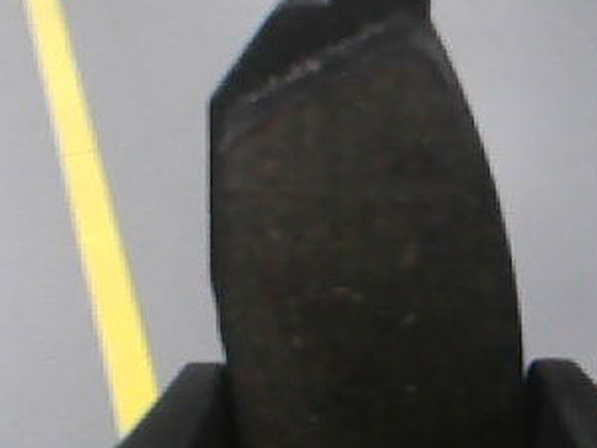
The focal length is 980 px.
Prompt: The point at (572, 205) or the point at (465, 42), which one's closer?
Response: the point at (572, 205)

Prompt: The point at (187, 205) or the point at (439, 119), which one's closer?
Response: the point at (439, 119)

Prompt: If I'm looking through this camera, how far away is the point at (411, 371), in meters? No need to be exact.
Response: 0.12 meters

Prompt: Give an estimate of the distance between the point at (411, 371) and the point at (361, 141). Report lengths in meters. No need to be exact.
Response: 0.03 meters

Prompt: Compute the depth of the point at (361, 141) in camera coordinates. Report lengths in meters. No need to be exact.
Response: 0.12 meters

Prompt: Could you estimate how far the point at (278, 56) is from the camera, in meters? No need to be exact.
Response: 0.12 meters

